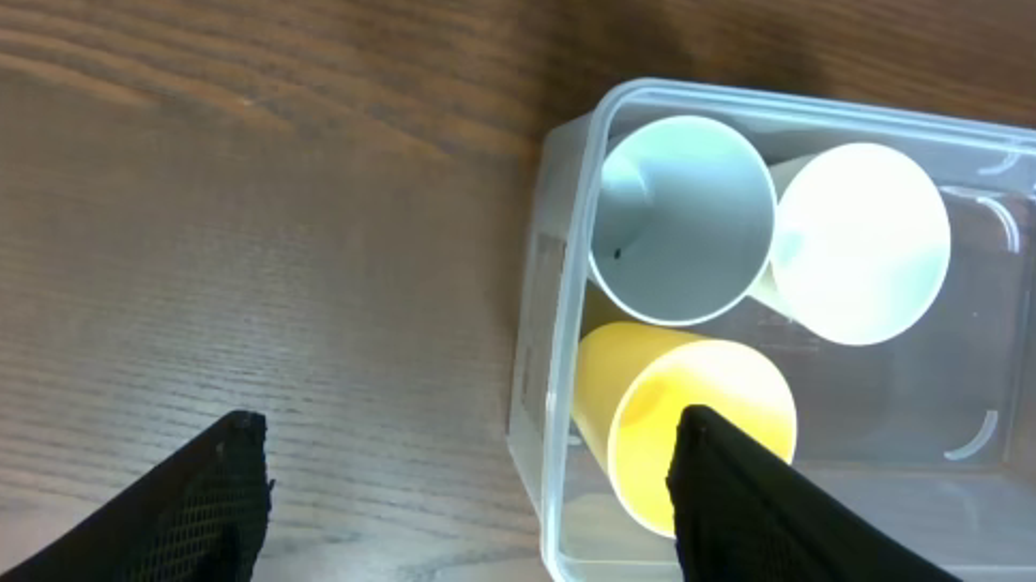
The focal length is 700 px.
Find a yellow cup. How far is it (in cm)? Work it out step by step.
Location: (656, 371)
Opposite edges: (596, 457), (756, 353)
Span in the image = √((756 − 596)² + (457 − 353)²) = 191 px
Physical span ≈ 7.5 cm
Depth = focal length × physical span ÷ span in the image = 700 × 7.5 ÷ 191 = 27.5 cm
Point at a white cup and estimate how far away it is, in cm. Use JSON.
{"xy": [686, 200], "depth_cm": 31.0}
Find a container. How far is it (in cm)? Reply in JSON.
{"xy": [966, 435], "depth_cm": 38.9}
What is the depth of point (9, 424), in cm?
30.0
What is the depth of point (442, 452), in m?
0.335
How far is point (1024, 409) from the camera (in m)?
0.396
